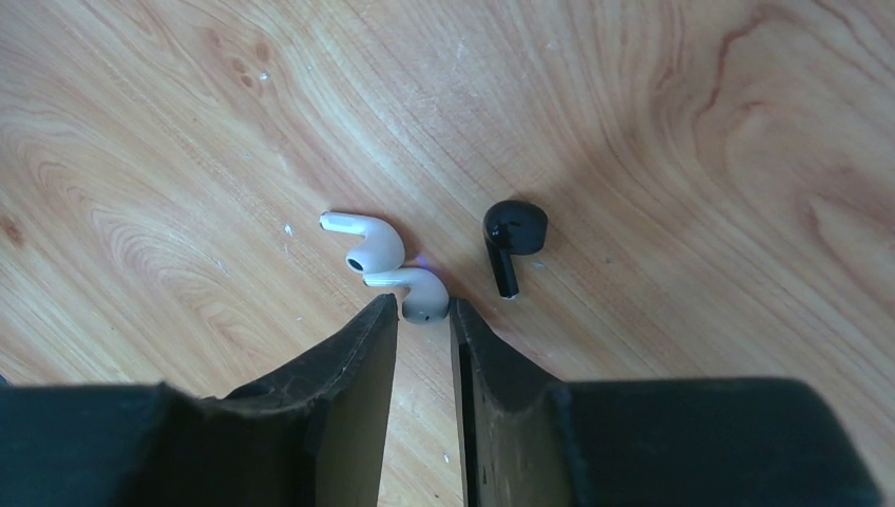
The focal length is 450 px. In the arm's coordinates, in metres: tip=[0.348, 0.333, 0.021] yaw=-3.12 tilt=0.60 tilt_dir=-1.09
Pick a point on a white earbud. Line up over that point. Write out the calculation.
White earbud: at (423, 308)
Going straight down, the gripper lands at: (424, 305)
Offset right in the image: about 0.000 m
Offset up in the image: about 0.000 m
Image right, in the arm's axes = (cos(yaw), sin(yaw)) = (cos(-3.12), sin(-3.12)) = (-1.000, -0.022)
Image up, in the arm's axes = (-sin(yaw), cos(yaw)) = (0.022, -1.000)
Move = offset right * image right + offset up * image up = 0.000 * (-1.000, -0.022) + 0.000 * (0.022, -1.000) = (0.000, 0.000) m
New position = tip + move = (0.348, 0.333) + (0.000, 0.000) = (0.348, 0.333) m
Distance to move = sqrt(0.000^2 + 0.000^2) = 0.000 m
Lined up to begin with (within 0.02 m)? 0.000 < 0.02, so yes
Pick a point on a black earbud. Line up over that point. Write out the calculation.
Black earbud: at (514, 224)
Going straight down, the gripper lands at: (424, 305)
Offset right in the image: about 0.029 m
Offset up in the image: about 0.032 m
Image right, in the arm's axes = (cos(yaw), sin(yaw)) = (cos(-3.12), sin(-3.12)) = (-1.000, -0.022)
Image up, in the arm's axes = (-sin(yaw), cos(yaw)) = (0.022, -1.000)
Move = offset right * image right + offset up * image up = 0.029 * (-1.000, -0.022) + 0.032 * (0.022, -1.000) = (-0.028, -0.033) m
New position = tip + move = (0.348, 0.333) + (-0.028, -0.033) = (0.320, 0.300) m
Distance to move = sqrt((-0.028)^2 + (-0.033)^2) = 0.043 m
Lined up to begin with (within 0.02 m)? 0.043 >= 0.02, so no
